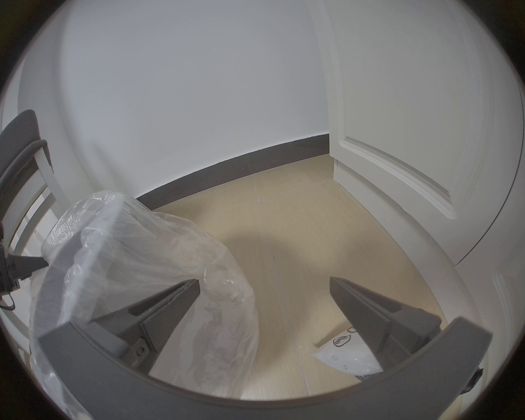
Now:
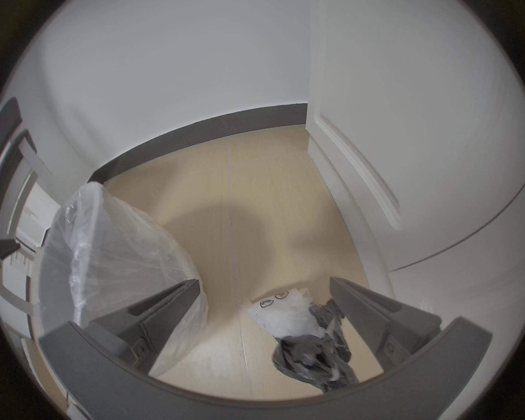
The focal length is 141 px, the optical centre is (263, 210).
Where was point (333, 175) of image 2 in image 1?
[370, 192]
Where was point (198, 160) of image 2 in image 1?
[224, 198]
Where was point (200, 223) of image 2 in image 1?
[236, 261]
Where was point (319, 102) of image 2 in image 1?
[342, 126]
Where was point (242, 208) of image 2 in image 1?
[283, 240]
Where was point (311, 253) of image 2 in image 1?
[370, 275]
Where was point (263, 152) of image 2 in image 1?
[290, 185]
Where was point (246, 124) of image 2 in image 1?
[268, 161]
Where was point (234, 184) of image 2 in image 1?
[269, 218]
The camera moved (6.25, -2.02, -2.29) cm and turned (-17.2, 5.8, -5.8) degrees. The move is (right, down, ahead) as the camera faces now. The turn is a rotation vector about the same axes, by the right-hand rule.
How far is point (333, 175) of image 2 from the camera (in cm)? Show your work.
Same point in image 1: (370, 192)
Lens distortion: too large to triangulate
Depth ≈ 30.8 cm
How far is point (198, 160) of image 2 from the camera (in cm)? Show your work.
Same point in image 1: (224, 198)
Lens distortion: too large to triangulate
Depth ≈ 48.0 cm
